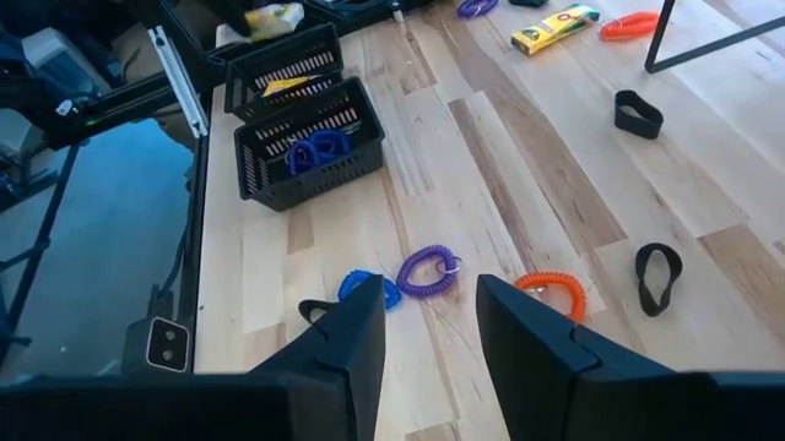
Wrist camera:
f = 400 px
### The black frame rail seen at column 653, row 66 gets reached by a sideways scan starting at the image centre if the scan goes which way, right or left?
Right

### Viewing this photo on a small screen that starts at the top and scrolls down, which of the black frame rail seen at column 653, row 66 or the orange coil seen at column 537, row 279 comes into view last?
The orange coil

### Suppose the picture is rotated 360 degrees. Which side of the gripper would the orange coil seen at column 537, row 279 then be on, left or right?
Right

